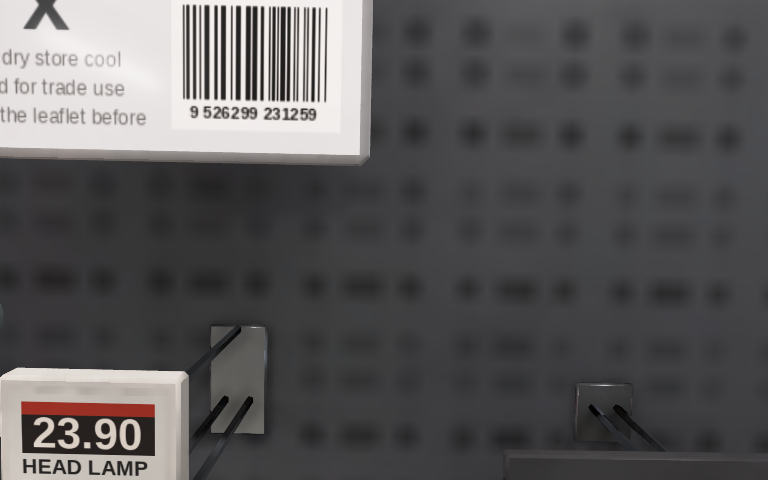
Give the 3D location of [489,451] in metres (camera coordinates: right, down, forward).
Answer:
(0.053, 0.105, 0.320)

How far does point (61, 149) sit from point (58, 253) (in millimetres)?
142

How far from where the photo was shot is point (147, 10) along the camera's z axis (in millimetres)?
186

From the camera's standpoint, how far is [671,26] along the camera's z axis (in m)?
0.303

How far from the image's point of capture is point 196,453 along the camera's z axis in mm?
321

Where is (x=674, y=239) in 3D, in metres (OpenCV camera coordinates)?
(0.141, 0.000, 0.311)

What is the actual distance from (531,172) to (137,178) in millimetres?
190

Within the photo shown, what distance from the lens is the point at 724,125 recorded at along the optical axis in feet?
1.007

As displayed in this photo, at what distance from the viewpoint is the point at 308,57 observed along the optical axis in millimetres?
187

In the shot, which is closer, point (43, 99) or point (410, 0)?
point (43, 99)

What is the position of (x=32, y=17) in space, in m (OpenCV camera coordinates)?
(-0.102, -0.065, 0.186)

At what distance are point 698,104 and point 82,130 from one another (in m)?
0.268

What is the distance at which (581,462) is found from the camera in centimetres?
22.7

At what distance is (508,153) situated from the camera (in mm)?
308

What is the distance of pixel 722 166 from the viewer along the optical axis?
30.9 cm

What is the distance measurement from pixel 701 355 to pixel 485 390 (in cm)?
10.7

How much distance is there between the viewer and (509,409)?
12.54 inches

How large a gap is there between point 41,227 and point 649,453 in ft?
0.939

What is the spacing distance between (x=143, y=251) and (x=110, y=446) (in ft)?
0.562

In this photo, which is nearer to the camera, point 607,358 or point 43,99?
point 43,99
